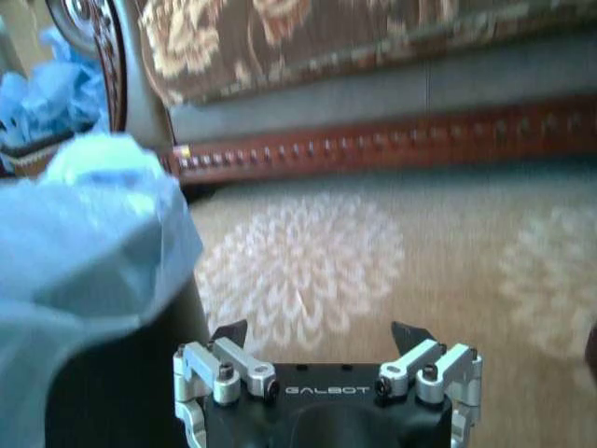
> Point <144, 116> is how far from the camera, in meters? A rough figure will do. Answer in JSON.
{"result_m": 0.86}
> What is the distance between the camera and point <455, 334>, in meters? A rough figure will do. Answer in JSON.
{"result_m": 0.43}
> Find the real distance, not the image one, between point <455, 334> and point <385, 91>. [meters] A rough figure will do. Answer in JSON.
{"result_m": 0.40}
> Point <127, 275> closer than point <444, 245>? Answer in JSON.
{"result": true}
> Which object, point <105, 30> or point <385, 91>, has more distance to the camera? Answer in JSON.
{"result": "point <105, 30>"}
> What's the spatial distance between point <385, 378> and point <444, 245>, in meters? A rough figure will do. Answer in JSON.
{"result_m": 0.51}
